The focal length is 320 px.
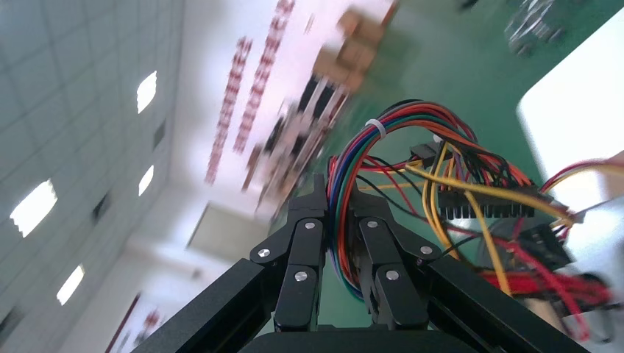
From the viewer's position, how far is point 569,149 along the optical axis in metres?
0.710

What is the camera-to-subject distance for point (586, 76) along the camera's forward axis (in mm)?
748

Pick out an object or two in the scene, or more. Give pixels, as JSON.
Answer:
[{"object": "black connector", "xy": [486, 202]}]

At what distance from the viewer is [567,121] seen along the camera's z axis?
0.744 m

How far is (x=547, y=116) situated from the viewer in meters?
0.805

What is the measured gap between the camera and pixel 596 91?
0.708 metres

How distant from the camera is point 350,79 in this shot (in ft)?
16.732

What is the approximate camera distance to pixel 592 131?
67.7 cm

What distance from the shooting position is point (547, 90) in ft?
2.741
